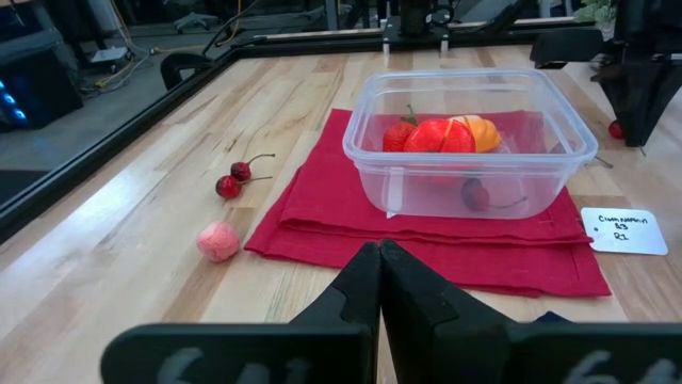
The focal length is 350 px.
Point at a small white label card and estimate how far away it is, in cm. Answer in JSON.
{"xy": [623, 229], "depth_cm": 25.8}
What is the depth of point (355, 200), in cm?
31.6
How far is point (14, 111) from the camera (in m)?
2.675
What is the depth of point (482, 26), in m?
0.681
